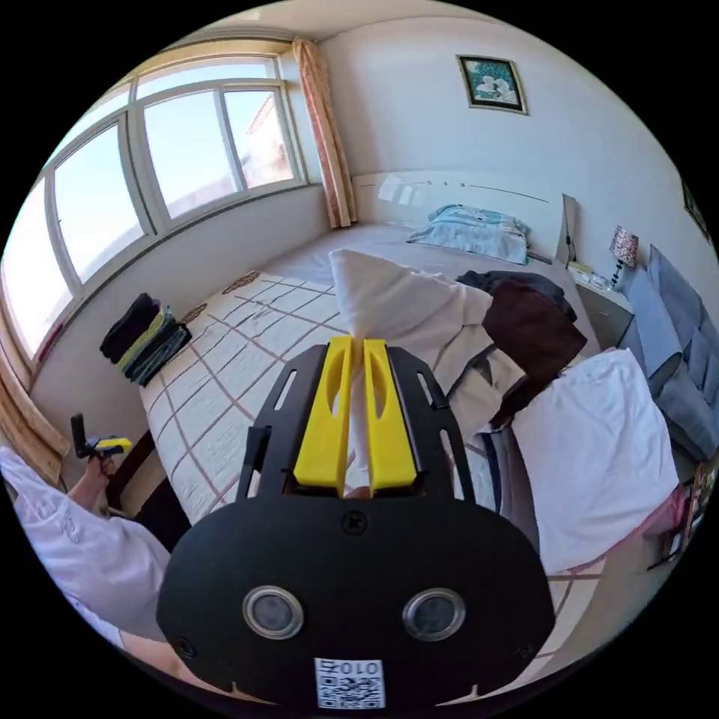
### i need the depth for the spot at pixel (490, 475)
around 33.5cm

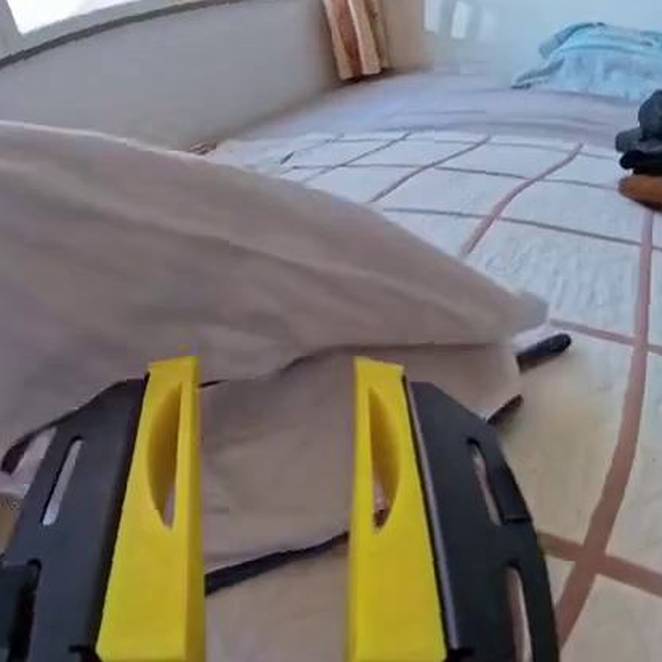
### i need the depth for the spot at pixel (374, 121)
around 127.7cm

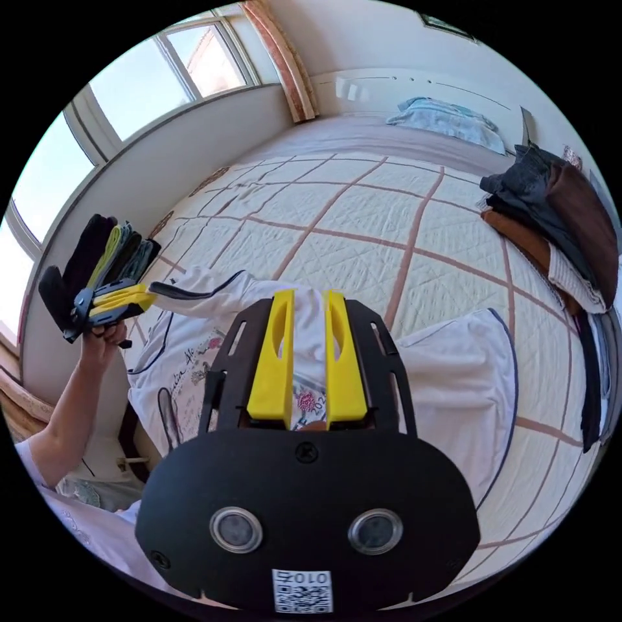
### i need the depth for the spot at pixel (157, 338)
around 30.9cm

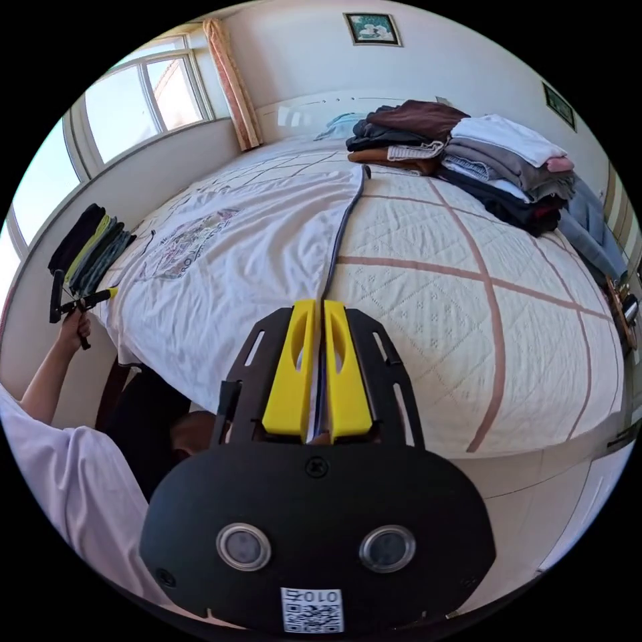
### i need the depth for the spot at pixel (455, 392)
around 13.5cm

